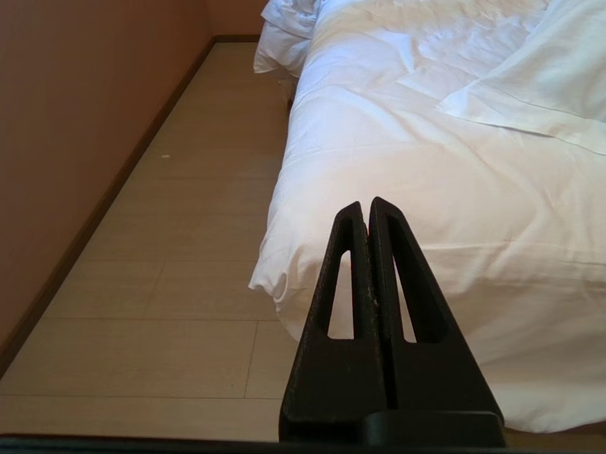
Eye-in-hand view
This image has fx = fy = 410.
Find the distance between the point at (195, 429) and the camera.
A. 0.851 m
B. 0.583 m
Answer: A. 0.851 m
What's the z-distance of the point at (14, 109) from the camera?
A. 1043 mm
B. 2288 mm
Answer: A. 1043 mm
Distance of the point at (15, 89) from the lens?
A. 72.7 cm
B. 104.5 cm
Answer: B. 104.5 cm
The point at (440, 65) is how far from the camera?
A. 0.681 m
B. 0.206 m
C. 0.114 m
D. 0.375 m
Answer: A. 0.681 m
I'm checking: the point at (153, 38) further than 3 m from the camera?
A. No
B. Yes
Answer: A. No
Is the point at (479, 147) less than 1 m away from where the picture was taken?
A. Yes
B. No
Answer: A. Yes
